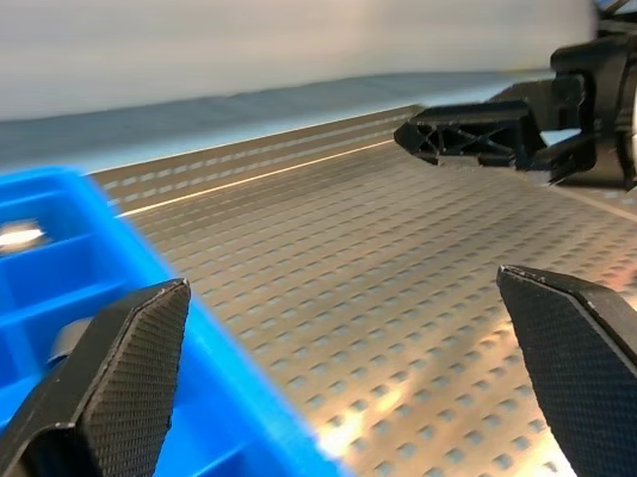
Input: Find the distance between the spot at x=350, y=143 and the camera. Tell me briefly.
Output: The camera is separated from the spot at x=350, y=143 by 65.5 cm.
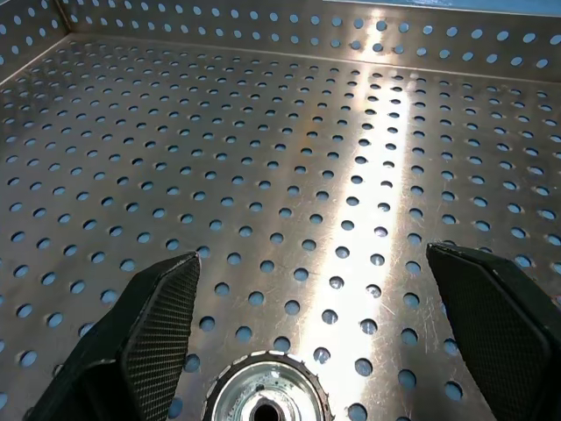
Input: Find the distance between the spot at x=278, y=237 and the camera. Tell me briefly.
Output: The camera is separated from the spot at x=278, y=237 by 18.5 cm.
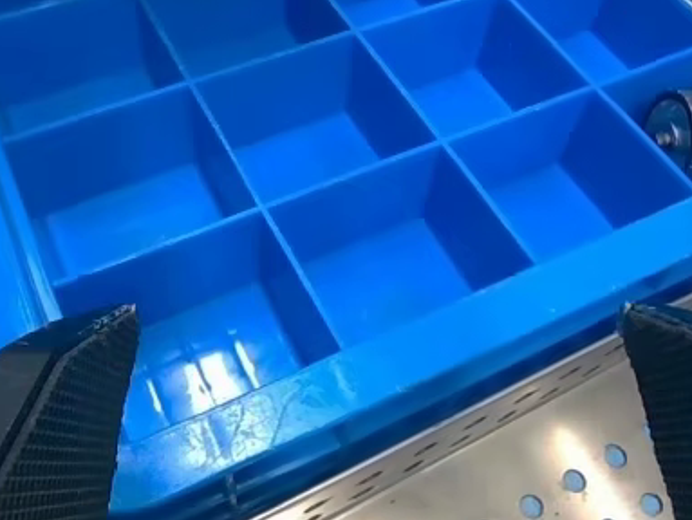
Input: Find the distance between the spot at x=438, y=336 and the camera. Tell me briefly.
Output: The camera is separated from the spot at x=438, y=336 by 14.9 cm.
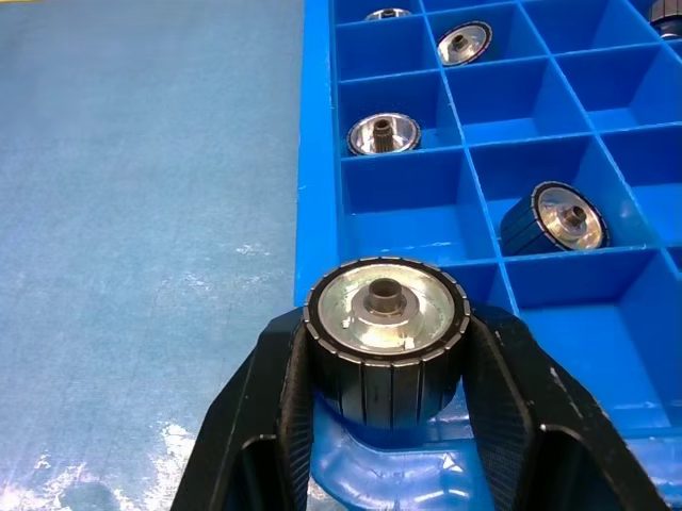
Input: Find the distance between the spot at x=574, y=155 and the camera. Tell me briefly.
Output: The camera is separated from the spot at x=574, y=155 by 16.3 cm.
